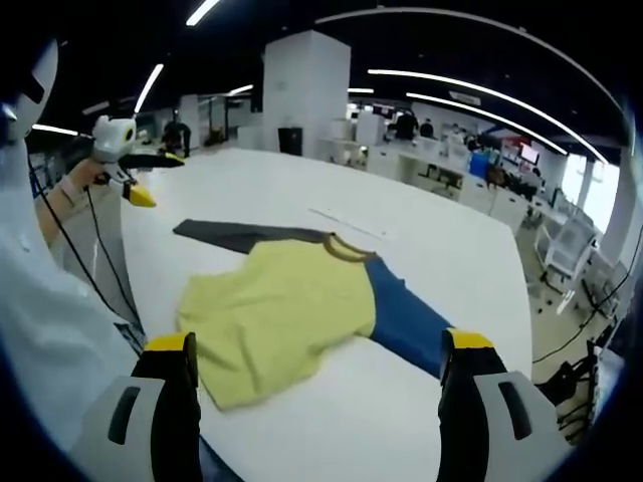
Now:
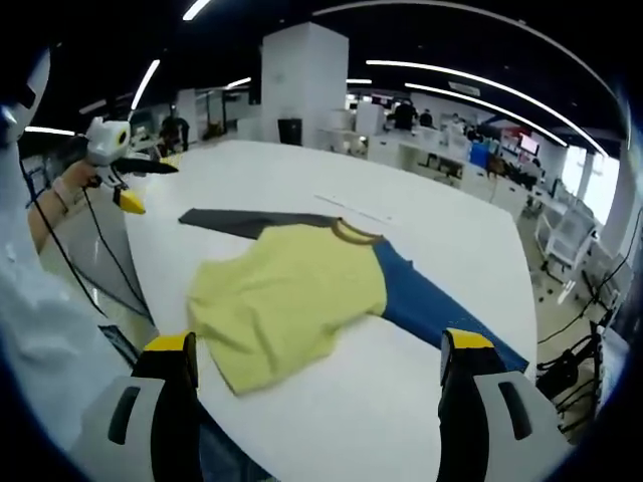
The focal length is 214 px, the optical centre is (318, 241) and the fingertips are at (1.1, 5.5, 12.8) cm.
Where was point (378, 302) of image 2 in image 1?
[367, 323]
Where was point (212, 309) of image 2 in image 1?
[201, 324]
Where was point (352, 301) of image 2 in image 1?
[343, 320]
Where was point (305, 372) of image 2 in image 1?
[290, 391]
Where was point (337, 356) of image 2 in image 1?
[322, 377]
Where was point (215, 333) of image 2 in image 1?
[203, 350]
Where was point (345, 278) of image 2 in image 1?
[334, 297]
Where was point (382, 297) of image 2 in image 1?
[371, 318]
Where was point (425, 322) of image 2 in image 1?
[414, 344]
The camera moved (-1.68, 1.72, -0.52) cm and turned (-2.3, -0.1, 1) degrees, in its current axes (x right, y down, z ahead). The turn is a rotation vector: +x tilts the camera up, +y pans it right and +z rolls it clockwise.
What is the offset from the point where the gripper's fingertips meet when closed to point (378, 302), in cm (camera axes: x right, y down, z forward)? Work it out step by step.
Match in image 1: (367, 323)
Lens distortion: small
Without the rotation = (367, 323) rotated by (2.3, 0.1, -1) degrees = (368, 312)
Parallax in x = 368 - 378 = -10 px
Pixels from centre = 368 - 318 = 50 px
Depth = (focal length * move right - pixels from centre * move ahead) / parallax = (214 * (-1.68) - 50 * (-0.52)) / (-10) = (-359.52 - (-26)) / (-10) = -333.52 / (-10) = 33.4 cm
Right of the camera ≈ 10.0 cm
Down from the camera ≈ 10.1 cm
From the fingertips = (right, down, depth) - fingertips = (10.0, 10.1, 33.4) - (1.1, 5.5, 12.8) = (8.9, 4.6, 20.6) cm
Between the fingers? no
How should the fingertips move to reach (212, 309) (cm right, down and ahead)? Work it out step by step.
Match in image 1: (201, 324)
Lens distortion: too large to triangulate
Estimated depth ≈ 31.1 cm
Right of the camera ≈ -17.6 cm
Down from the camera ≈ 11.3 cm
From the fingertips = (right, down, depth) - fingertips = (-17.6, 11.3, 31.1) - (1.1, 5.5, 12.8) = (-18.7, 5.8, 18.3) cm
Between the fingers? no
